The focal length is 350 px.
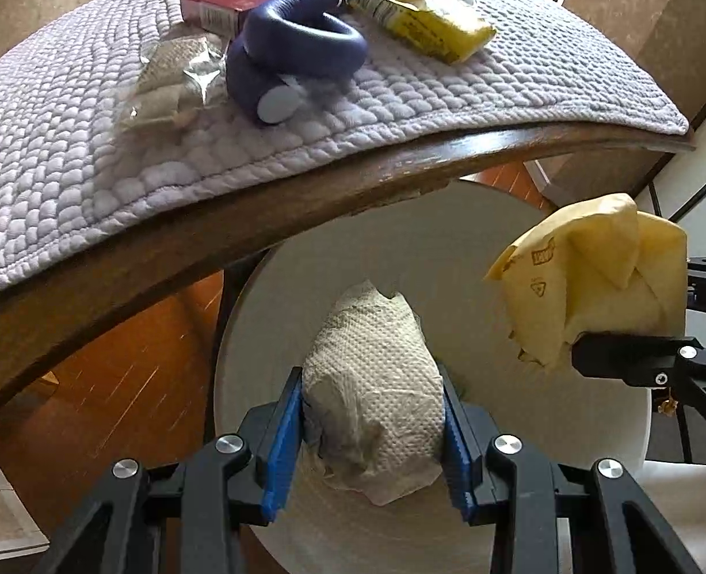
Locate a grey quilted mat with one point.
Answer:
(24, 148)

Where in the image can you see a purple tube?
[294, 52]

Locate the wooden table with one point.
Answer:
(231, 230)

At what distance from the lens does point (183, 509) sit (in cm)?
5.1

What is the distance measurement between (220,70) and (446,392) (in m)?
0.124

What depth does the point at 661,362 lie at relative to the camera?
0.102 m

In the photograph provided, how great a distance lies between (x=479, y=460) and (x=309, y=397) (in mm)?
50

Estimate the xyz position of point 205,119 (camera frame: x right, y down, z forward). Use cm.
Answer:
(-4.9, -5.5, 10.1)

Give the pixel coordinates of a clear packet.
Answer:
(174,80)

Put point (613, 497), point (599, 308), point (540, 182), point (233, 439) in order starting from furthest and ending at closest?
1. point (540, 182)
2. point (599, 308)
3. point (233, 439)
4. point (613, 497)

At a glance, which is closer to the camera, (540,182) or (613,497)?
(613,497)

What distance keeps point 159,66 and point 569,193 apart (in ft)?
4.737

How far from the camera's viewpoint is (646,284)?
0.100 m

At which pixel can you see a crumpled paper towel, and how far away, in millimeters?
(374, 386), 90 millimeters

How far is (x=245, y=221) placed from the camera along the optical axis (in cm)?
10.1

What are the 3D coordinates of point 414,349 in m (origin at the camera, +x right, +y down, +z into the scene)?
(0.018, 0.018, 0.099)

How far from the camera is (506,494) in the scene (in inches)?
2.32

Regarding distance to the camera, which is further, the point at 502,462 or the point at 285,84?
the point at 285,84

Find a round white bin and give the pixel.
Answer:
(266, 334)

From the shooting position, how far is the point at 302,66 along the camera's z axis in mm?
92

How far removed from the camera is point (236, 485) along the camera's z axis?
63 millimetres

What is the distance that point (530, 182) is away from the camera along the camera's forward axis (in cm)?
126.1

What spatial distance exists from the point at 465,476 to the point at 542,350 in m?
0.080
